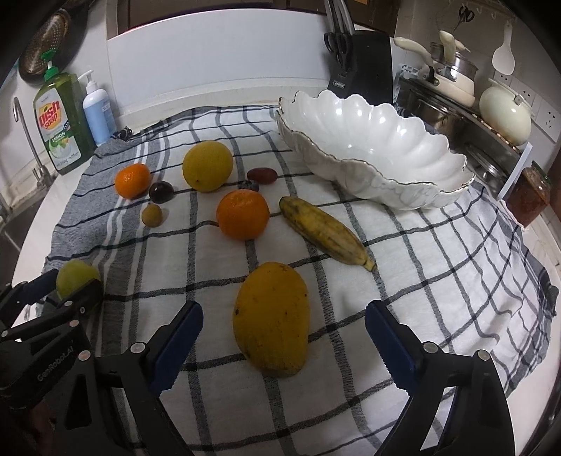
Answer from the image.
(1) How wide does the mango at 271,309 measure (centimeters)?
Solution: 4.7 centimeters
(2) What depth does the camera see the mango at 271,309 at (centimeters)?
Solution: 12.2 centimeters
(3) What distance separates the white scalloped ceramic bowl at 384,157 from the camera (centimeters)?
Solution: 30.9 centimeters
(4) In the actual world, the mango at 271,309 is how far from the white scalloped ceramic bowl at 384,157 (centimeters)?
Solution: 31.1 centimeters
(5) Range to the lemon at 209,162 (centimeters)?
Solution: 19.6 centimeters
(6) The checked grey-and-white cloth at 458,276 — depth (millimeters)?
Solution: 180 millimeters
